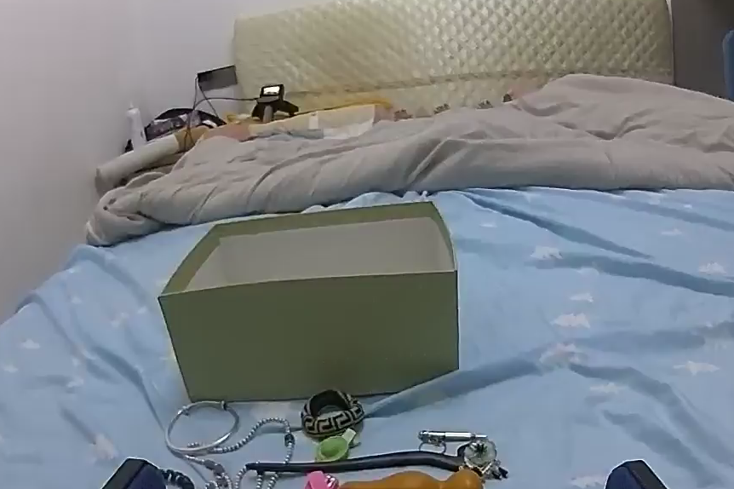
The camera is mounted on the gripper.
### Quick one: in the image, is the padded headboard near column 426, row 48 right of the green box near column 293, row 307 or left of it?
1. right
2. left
1

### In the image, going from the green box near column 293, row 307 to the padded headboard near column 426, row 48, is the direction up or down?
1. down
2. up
2

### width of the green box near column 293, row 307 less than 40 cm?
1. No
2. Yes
2

